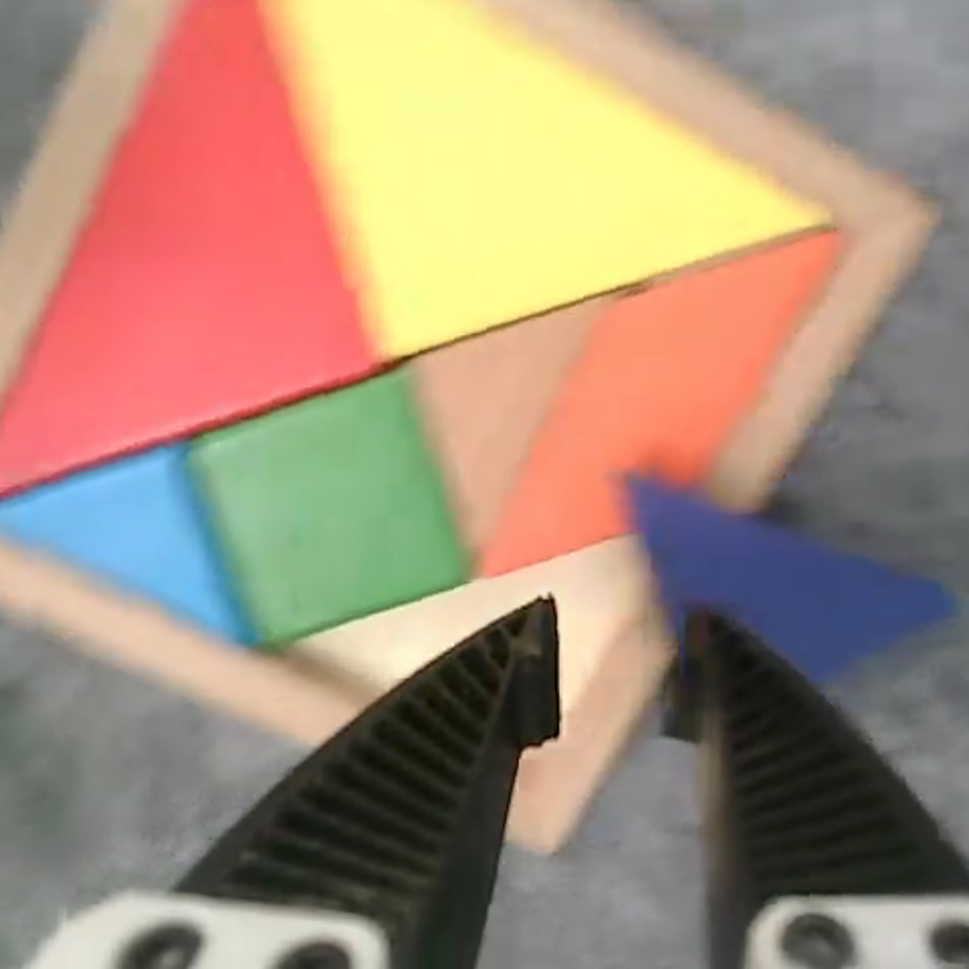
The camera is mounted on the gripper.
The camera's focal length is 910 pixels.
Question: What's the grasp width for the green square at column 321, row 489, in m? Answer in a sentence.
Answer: Measured across, the green square at column 321, row 489 comes to 0.037 m.

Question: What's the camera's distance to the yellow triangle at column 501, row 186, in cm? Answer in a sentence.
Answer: The camera sees the yellow triangle at column 501, row 186 at a depth of 13.8 cm.

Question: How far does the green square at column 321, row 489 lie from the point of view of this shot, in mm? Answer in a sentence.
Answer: Relative to the camera, the green square at column 321, row 489 sits at a depth of 146 mm.

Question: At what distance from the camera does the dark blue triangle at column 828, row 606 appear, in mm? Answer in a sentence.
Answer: Measured from the camera, the dark blue triangle at column 828, row 606 is 151 mm away.

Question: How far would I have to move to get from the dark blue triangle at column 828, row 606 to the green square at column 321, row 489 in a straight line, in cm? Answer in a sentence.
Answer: The vector from the dark blue triangle at column 828, row 606 to the green square at column 321, row 489 has a length of 8.4 cm.

